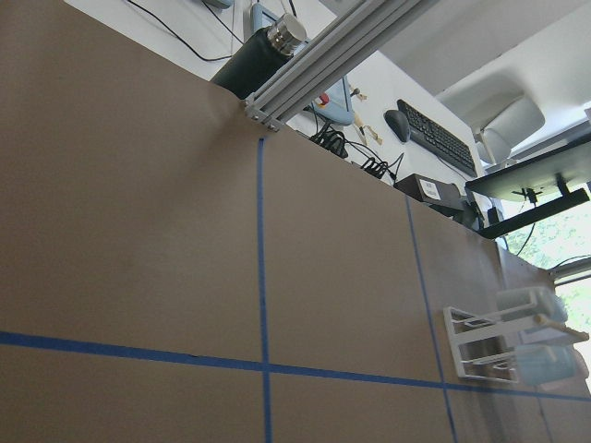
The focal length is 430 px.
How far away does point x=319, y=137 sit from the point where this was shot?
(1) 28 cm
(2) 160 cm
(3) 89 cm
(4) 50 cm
3
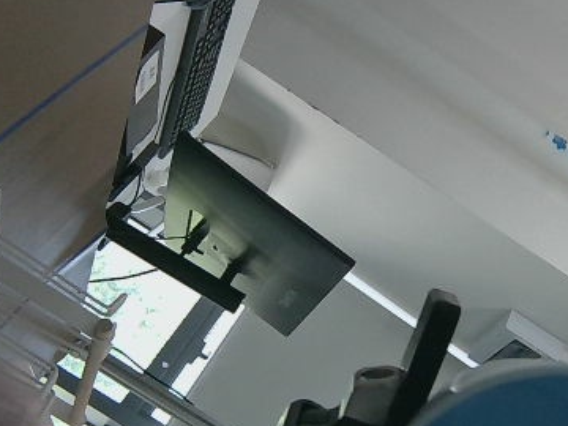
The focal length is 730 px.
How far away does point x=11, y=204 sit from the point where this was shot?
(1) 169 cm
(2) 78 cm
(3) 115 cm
2
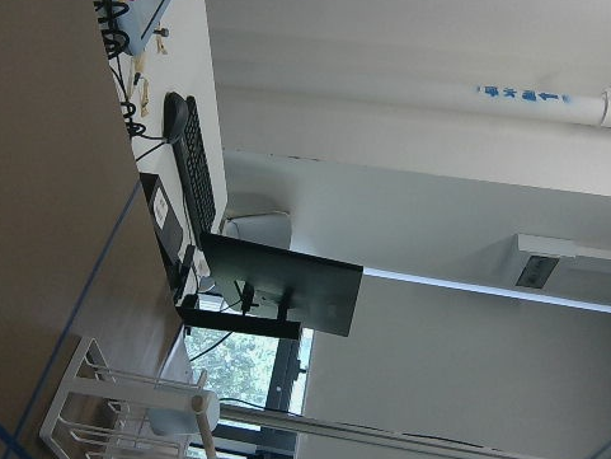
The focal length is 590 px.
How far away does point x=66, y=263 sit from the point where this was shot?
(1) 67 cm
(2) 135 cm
1
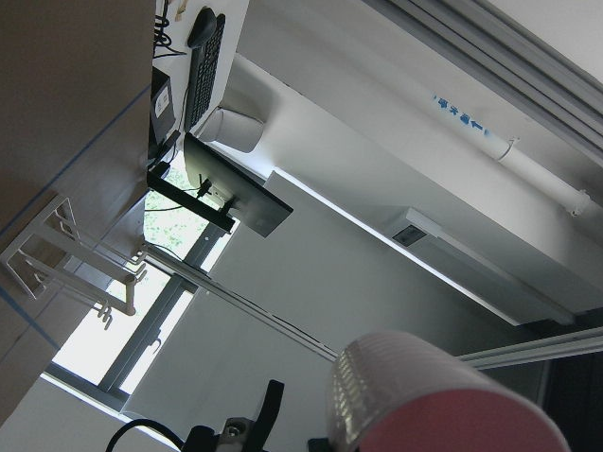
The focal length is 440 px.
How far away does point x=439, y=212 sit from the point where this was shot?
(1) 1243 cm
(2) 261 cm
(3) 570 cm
2
